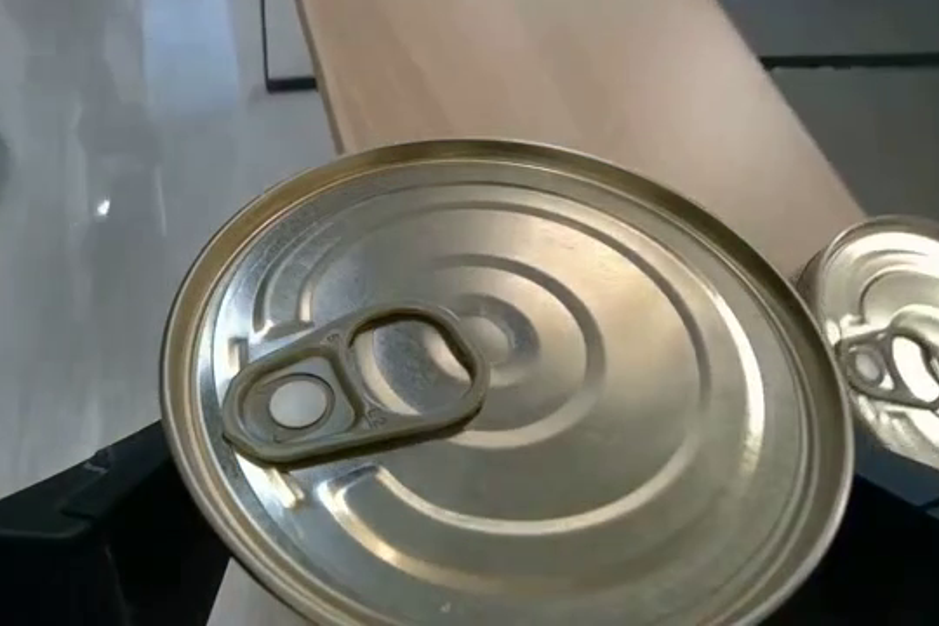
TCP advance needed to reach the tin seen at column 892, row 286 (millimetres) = 59
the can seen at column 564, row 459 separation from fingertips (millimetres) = 36
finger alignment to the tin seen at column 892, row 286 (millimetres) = right: 125, up: 5
